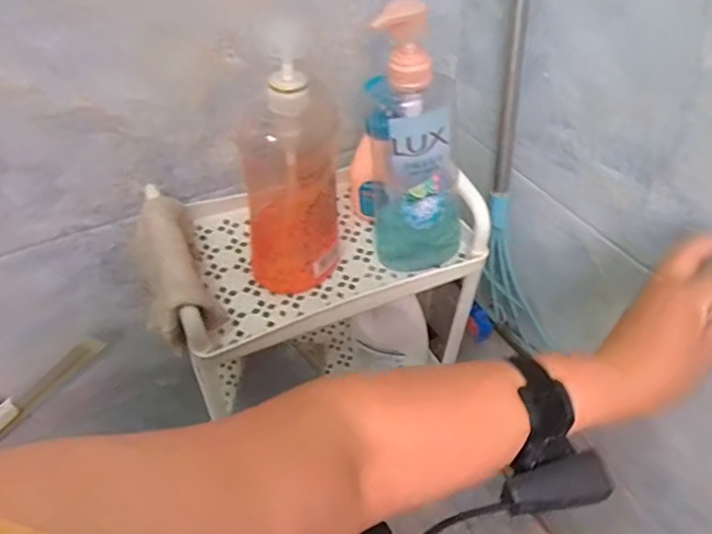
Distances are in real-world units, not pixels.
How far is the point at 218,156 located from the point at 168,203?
12.6 centimetres

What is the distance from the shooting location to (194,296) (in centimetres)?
48.5

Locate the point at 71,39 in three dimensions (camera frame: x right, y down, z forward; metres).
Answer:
(-0.263, -0.211, 0.542)

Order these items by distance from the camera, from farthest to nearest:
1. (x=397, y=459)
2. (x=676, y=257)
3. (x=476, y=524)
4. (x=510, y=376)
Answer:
(x=476, y=524), (x=676, y=257), (x=510, y=376), (x=397, y=459)

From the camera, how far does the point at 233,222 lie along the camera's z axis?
666 mm

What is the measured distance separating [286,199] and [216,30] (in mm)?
177

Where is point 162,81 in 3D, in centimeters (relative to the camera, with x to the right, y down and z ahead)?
(-19.8, -19.0, 59.8)

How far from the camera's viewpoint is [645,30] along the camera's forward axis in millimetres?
503

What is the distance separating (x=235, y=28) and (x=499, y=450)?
1.499 feet

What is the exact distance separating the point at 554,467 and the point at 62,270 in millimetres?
557

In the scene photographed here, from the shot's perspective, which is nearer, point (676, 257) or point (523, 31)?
point (676, 257)

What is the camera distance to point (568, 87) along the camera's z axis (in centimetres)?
59.8

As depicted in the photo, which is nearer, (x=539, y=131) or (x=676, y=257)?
(x=676, y=257)

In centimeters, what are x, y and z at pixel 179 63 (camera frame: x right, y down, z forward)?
(-18.0, -20.7, 59.5)

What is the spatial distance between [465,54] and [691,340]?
0.456 m

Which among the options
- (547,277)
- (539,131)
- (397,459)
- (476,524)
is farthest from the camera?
(476,524)

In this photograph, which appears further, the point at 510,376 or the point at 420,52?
the point at 420,52

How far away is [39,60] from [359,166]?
0.318 m

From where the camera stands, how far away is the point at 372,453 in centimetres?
35.6

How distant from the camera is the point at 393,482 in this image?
1.210 feet

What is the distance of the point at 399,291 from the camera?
0.582 meters

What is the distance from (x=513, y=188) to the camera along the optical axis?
709mm

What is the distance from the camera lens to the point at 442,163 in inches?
21.09
